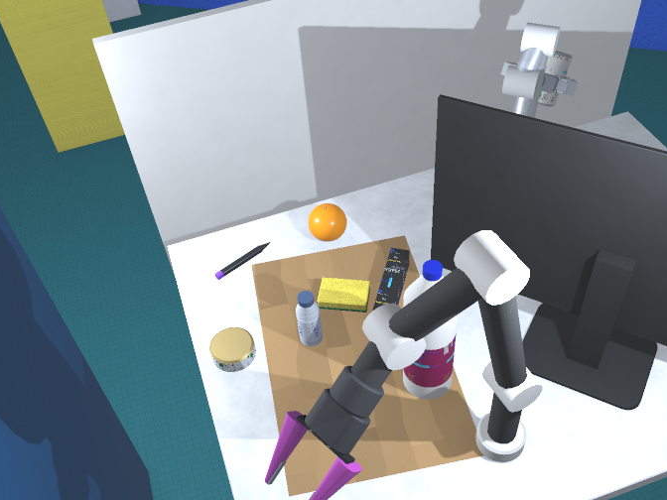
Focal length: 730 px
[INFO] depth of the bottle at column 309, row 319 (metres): 1.35
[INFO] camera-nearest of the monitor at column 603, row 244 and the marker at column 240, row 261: monitor
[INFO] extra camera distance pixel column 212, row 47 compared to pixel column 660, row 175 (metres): 0.37
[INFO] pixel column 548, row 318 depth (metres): 1.41
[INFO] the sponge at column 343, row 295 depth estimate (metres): 1.46
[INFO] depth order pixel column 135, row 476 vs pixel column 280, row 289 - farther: pixel column 135, row 476
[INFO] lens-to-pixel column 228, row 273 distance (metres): 1.55
